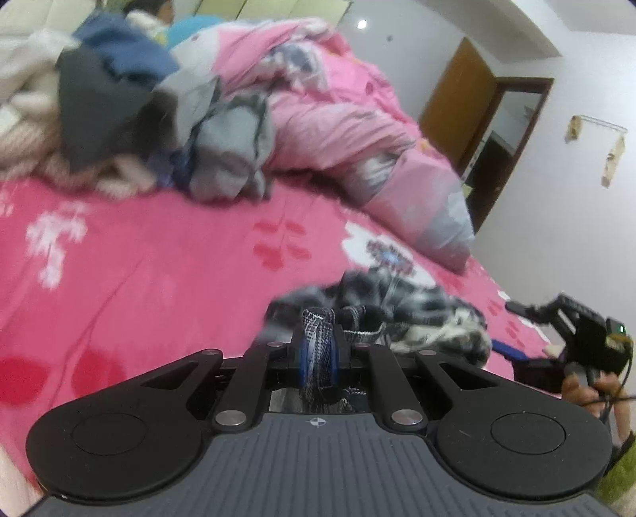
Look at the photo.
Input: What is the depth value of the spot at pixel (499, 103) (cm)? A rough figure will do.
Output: 214 centimetres
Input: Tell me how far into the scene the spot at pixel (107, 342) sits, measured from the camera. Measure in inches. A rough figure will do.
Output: 7 inches
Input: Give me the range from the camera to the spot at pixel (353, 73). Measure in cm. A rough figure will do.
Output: 81 centimetres
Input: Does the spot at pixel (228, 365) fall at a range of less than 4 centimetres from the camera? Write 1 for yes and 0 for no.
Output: 0
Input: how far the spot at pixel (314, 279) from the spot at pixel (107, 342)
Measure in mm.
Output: 285 millimetres
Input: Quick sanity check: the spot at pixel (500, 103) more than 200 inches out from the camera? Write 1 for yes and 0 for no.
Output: 0
